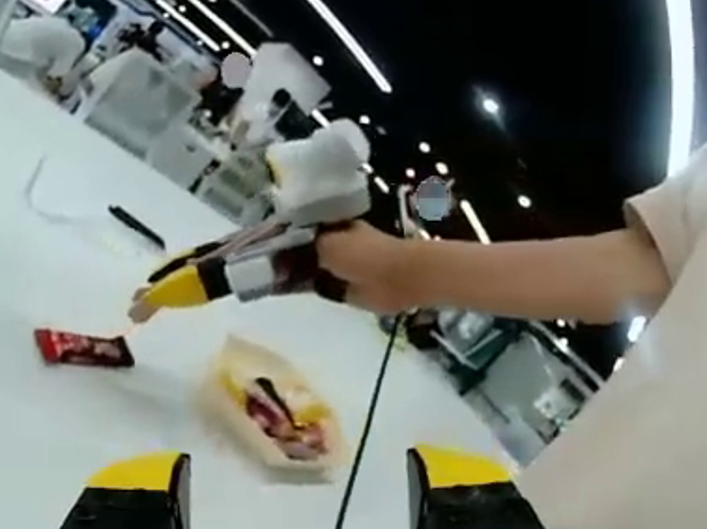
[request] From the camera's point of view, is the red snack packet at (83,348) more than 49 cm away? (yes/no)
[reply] no
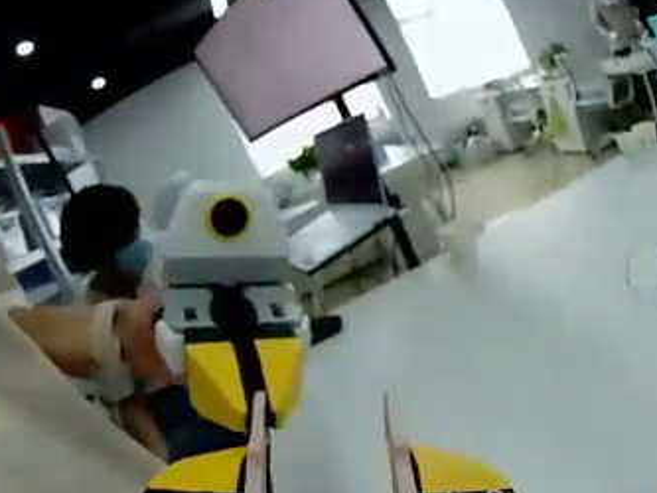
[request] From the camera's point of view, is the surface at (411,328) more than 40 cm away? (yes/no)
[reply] yes
